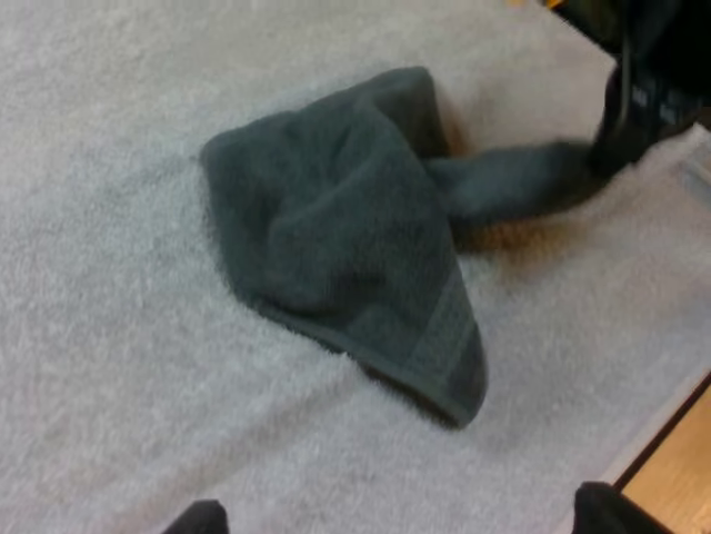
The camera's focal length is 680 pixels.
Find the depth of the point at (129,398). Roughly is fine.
33 centimetres.
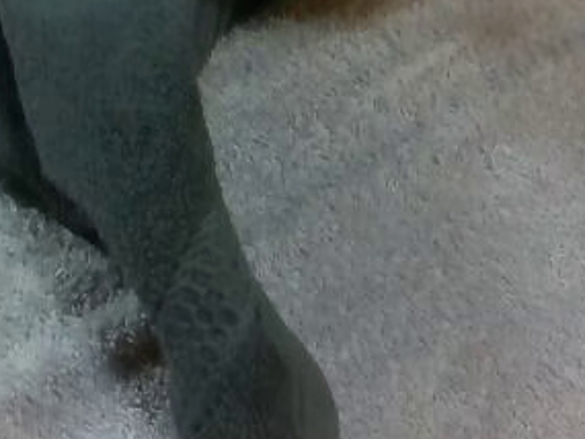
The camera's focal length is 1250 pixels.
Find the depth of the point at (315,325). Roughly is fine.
37 centimetres.
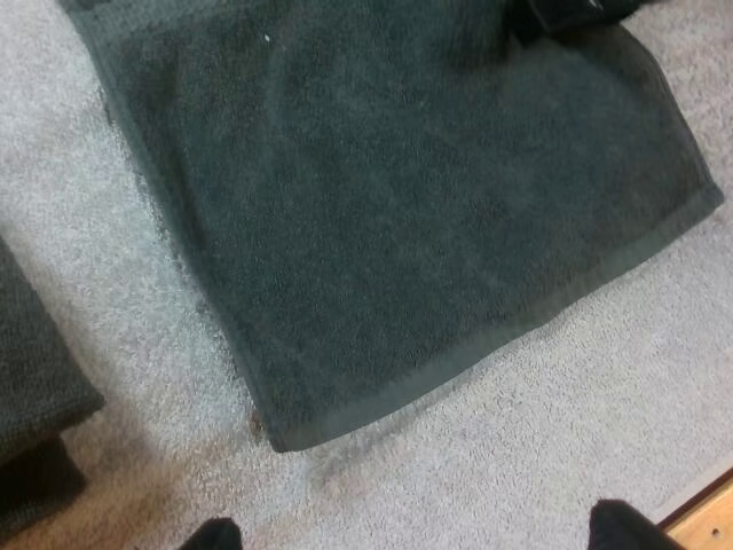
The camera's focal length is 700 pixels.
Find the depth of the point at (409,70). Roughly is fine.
35 centimetres.
